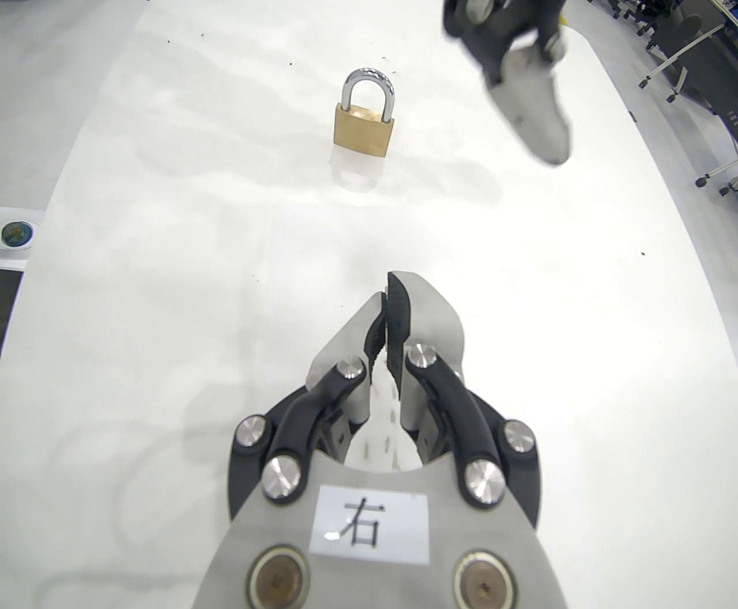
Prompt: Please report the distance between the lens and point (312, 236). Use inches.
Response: 7.6 in

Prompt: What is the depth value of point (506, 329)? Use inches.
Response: 7.7 in

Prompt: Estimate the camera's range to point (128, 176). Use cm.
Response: 18.7 cm

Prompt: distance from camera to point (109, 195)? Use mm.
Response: 180 mm

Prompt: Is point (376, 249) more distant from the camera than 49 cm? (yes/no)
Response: no

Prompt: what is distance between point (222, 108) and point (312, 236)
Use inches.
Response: 5.8 in

